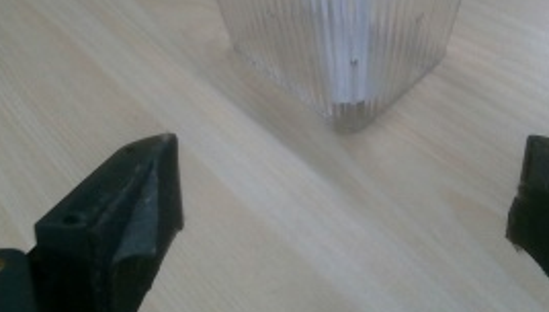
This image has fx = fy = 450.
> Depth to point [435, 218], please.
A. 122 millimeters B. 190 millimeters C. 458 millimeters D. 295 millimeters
B
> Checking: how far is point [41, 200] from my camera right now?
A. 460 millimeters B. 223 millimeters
B
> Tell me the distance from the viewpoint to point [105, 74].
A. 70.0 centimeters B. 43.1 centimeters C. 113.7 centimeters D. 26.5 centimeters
D
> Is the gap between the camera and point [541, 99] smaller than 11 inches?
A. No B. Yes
B
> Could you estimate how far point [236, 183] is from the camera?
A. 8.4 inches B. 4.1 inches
A
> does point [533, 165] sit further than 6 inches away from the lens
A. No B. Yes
A
